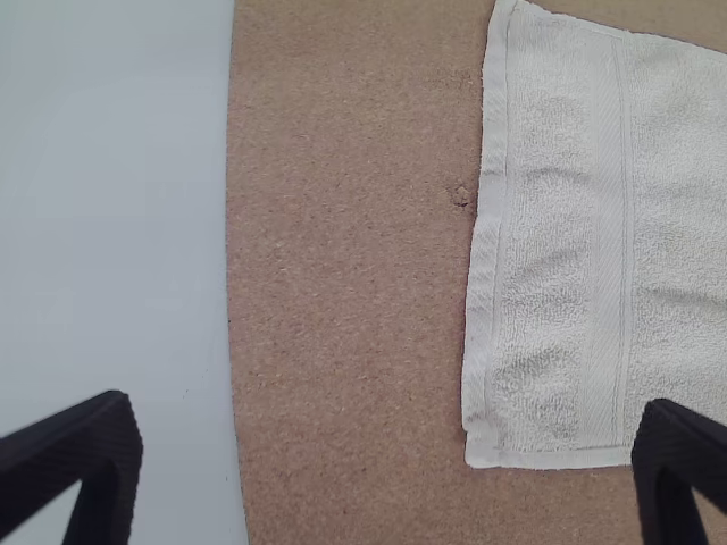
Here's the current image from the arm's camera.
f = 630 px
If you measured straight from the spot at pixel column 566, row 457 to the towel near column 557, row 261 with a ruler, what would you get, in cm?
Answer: about 9.9 cm
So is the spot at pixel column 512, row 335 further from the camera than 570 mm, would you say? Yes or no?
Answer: no
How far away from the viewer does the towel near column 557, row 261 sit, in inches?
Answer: about 12.2 in
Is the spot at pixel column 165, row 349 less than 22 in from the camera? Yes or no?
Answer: yes
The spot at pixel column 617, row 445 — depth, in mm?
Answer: about 289 mm
